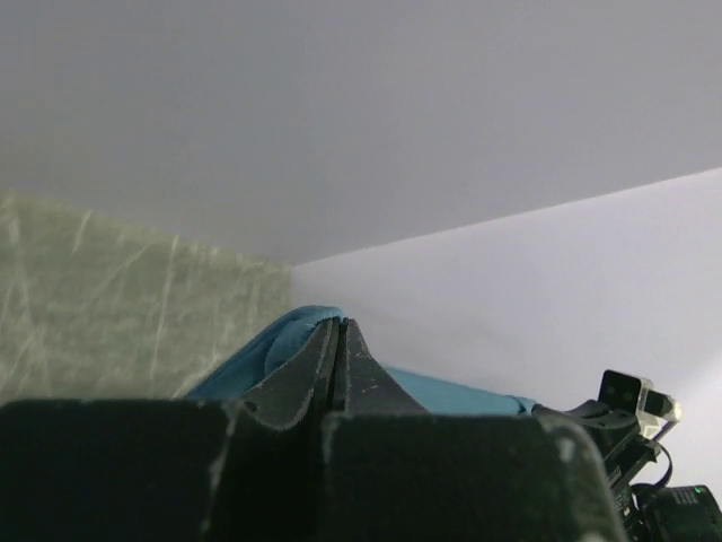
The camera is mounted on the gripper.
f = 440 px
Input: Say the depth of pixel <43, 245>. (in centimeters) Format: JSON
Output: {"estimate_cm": 50.4}
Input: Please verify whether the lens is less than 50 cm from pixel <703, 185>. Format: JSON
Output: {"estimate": false}
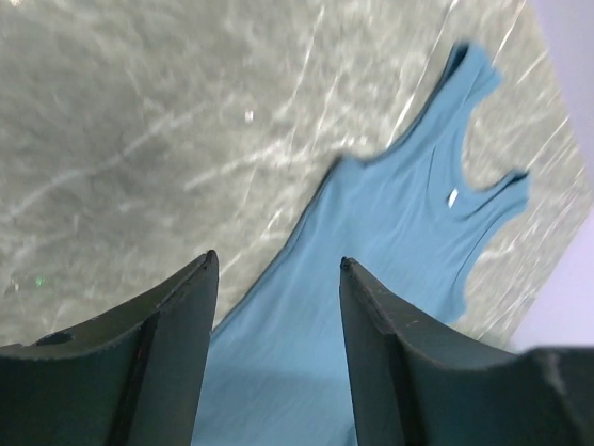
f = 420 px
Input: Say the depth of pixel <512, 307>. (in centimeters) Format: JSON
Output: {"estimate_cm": 77.2}
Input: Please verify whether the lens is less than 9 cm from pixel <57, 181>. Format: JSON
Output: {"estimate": false}
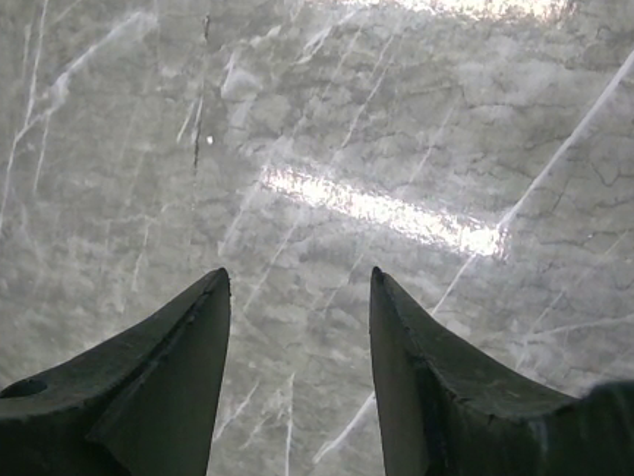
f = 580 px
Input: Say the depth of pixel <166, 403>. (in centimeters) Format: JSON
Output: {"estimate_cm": 9.1}
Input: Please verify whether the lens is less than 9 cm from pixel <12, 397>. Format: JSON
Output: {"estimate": true}
